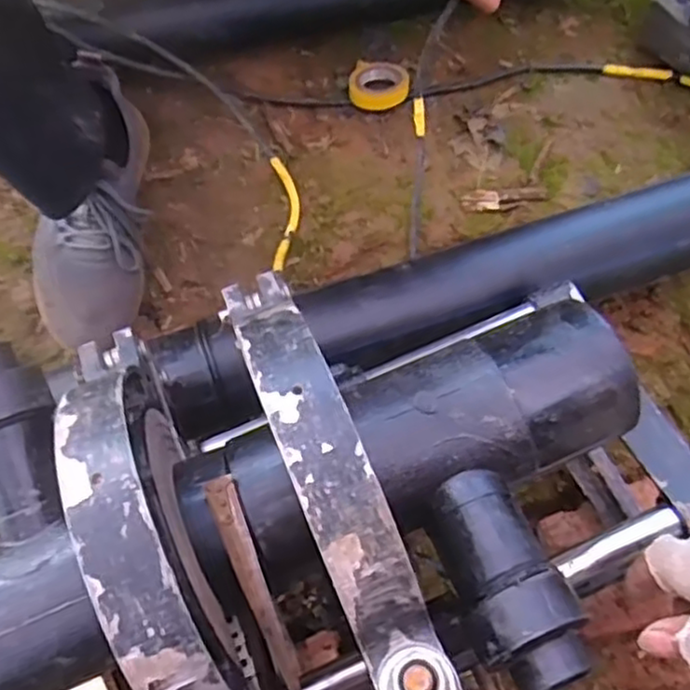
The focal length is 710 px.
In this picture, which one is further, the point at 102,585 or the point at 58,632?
the point at 58,632

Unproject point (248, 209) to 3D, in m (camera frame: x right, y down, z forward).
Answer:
(-0.103, -0.145, 0.758)

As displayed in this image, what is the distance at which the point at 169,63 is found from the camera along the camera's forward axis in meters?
0.741

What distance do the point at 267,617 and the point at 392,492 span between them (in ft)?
0.295

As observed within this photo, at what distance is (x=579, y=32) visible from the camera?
2.837ft

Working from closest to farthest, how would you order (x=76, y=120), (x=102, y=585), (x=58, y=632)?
1. (x=102, y=585)
2. (x=58, y=632)
3. (x=76, y=120)

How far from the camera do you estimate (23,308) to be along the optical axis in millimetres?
714

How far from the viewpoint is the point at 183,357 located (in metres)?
0.569

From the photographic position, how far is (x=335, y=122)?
806 millimetres

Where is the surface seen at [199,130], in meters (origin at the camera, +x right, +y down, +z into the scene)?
(-0.162, -0.239, 0.790)

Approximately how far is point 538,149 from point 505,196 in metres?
0.074

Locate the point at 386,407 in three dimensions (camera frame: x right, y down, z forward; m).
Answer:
(0.023, 0.034, 0.388)

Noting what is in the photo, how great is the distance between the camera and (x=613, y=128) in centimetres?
80.4

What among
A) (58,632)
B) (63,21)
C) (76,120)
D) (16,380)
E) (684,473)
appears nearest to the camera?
(58,632)

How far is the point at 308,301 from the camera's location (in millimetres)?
600

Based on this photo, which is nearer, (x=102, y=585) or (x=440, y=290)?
(x=102, y=585)

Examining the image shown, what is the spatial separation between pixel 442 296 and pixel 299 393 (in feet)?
0.968

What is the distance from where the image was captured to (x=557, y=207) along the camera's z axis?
0.764m

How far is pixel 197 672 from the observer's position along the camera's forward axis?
0.311 metres

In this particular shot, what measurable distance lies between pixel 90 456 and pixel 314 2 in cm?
59.9

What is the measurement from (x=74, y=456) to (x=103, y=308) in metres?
0.365

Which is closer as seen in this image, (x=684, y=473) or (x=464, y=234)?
(x=684, y=473)

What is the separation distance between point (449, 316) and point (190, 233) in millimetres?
308
